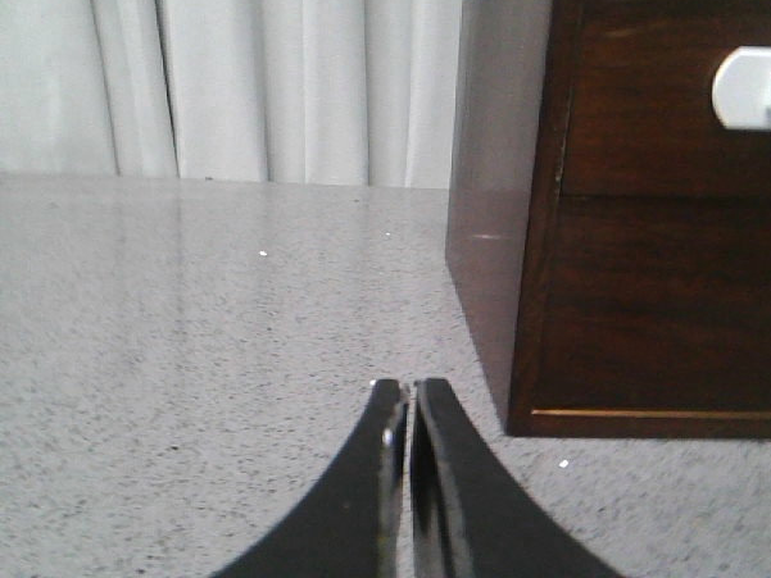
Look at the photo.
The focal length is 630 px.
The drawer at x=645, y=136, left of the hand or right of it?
right
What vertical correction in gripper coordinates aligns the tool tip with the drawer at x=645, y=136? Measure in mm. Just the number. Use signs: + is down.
-23
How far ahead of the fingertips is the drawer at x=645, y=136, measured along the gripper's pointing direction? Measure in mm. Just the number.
159
